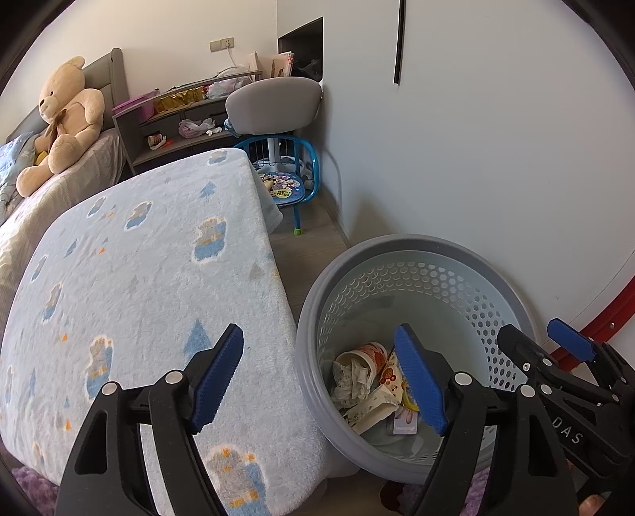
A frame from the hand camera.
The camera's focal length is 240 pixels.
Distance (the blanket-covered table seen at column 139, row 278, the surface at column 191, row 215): 13.5cm
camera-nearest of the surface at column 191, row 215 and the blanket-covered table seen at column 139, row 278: The blanket-covered table seen at column 139, row 278
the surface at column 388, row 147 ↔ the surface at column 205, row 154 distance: 44.7cm
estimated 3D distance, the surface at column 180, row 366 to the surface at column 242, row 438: 9.2cm
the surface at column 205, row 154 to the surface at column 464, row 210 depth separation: 16.5cm
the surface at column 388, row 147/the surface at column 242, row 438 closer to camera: The surface at column 242, row 438
